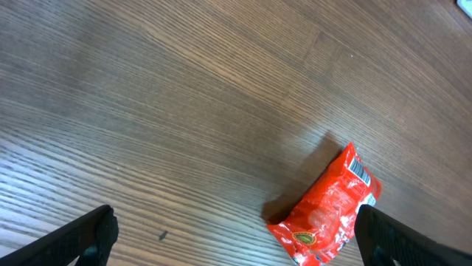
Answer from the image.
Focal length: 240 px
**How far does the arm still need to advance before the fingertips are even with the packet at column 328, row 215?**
The packet at column 328, row 215 is 15 centimeters ahead.

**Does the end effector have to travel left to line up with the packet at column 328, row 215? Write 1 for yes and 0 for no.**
0

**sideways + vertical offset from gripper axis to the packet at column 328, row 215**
Shift 11 centimeters right and 15 centimeters down.

